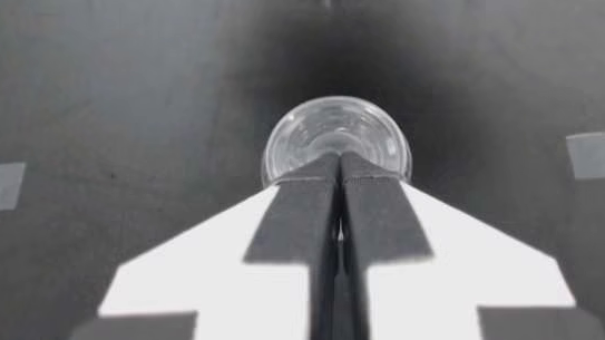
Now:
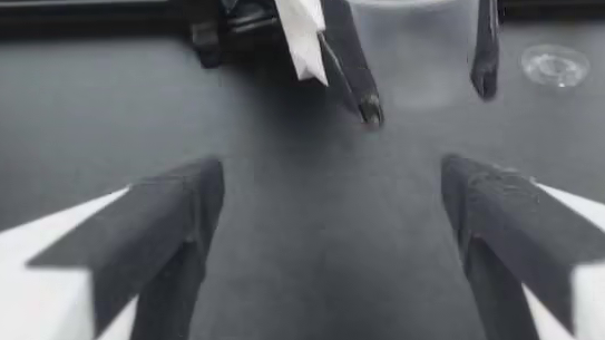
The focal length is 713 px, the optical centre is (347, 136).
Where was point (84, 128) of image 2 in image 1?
out of view
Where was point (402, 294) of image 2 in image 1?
[456, 91]
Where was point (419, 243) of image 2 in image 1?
[479, 19]
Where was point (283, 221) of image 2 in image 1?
out of view
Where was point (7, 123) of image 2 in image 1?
out of view
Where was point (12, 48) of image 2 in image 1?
out of view
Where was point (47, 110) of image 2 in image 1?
out of view
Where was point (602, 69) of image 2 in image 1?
out of view
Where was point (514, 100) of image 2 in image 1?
out of view
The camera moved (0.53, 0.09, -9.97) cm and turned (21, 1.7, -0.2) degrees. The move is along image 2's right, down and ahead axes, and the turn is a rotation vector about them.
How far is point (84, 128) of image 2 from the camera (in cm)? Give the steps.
In image 1: out of view, so can't triangulate
Estimated depth ≈ 46.9 cm
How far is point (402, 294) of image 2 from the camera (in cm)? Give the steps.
In image 1: (456, 91)
Lens distortion: small
Without the rotation = (456, 91) rotated by (-21, -1.7, 0.2) degrees = (438, 359)
Parallax in y = 359 - 294 = 65 px
Pixels from centre = 359 - 136 = 223 px
Depth = (focal length * move down - pixels from centre * move ahead) / parallax = (713 * 0.09 - 223 * (-9.97)) / 65 = (64.17 - (-2223.31)) / 65 = 2287.48 / 65 = 35.2 cm
